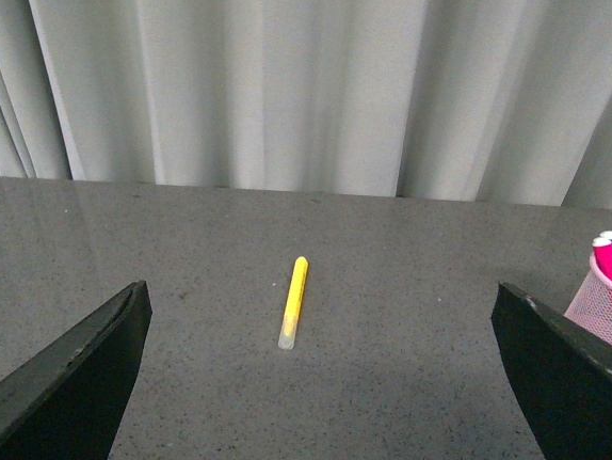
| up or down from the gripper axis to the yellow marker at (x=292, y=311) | down |
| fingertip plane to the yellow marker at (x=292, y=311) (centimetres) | 26 |
